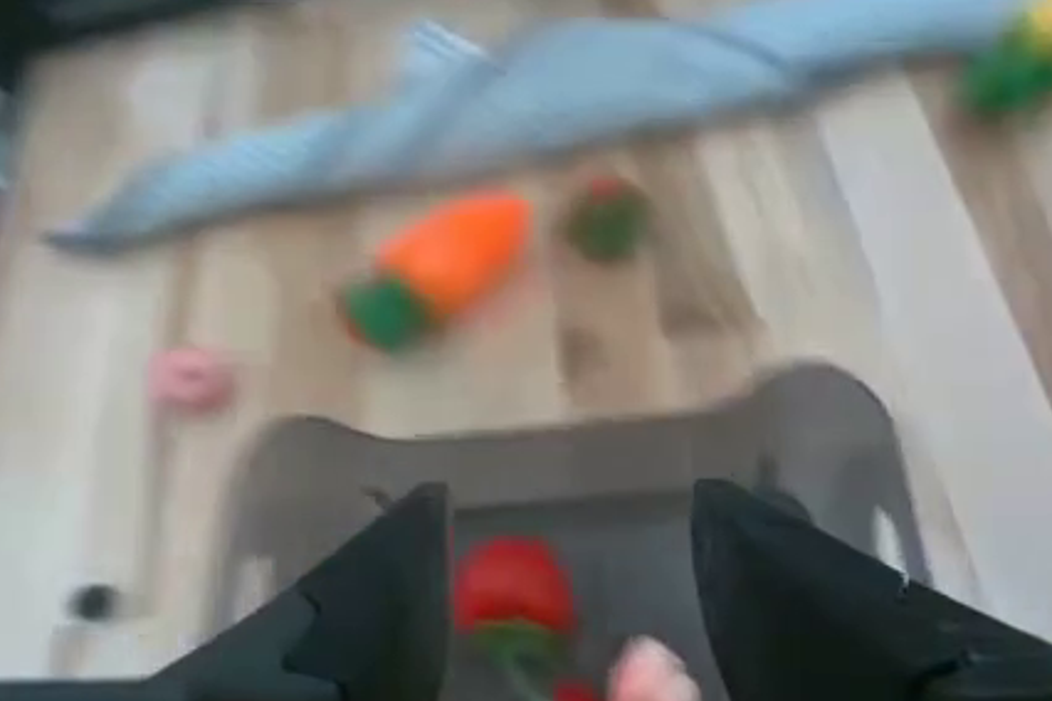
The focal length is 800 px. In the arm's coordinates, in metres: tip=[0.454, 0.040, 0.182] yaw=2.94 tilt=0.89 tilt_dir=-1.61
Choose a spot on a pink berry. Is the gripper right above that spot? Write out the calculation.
Pink berry: at (655, 697)
Spot straight below the gripper: (634, 685)
Gap right in the image: about 0.007 m
Gap up in the image: about -0.004 m
Image right, in the arm's axes = (cos(yaw), sin(yaw)) = (cos(2.94), sin(2.94)) = (-0.980, 0.200)
Image up, in the arm's axes = (-sin(yaw), cos(yaw)) = (-0.200, -0.980)
Move = gap right * image right + gap up * image up = 0.007 * (-0.980, 0.200) + (-0.004) * (-0.200, -0.980) = (-0.006, 0.005) m
New position = tip + move = (0.454, 0.040) + (-0.006, 0.005) = (0.448, 0.045) m
Length of the move = sqrt((-0.006)^2 + 0.005^2) = 0.008 m
Lined up (within 0.02 m)? 0.008 < 0.02, so yes
